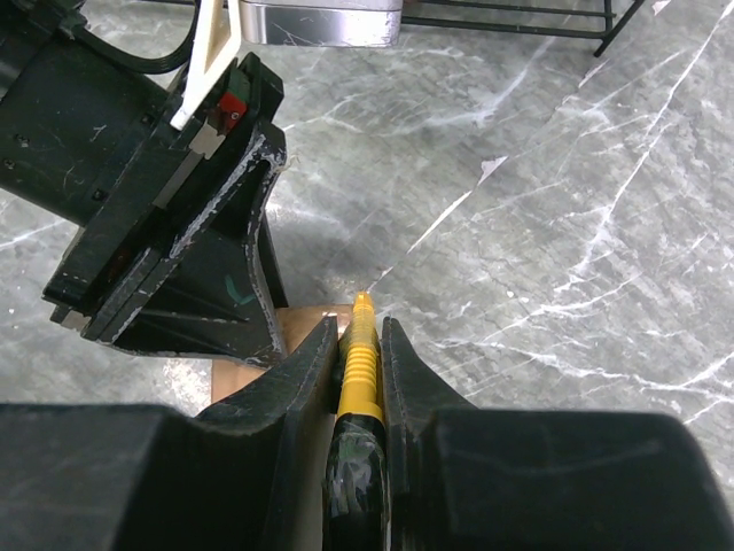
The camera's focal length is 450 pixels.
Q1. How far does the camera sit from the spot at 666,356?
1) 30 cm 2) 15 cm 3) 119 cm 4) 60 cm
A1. 1

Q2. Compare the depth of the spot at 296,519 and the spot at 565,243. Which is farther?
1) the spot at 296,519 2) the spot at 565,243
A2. 2

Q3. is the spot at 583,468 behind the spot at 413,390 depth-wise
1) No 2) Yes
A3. 1

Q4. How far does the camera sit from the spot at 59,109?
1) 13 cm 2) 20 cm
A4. 1

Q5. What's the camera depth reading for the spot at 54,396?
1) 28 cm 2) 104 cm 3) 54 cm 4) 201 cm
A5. 1

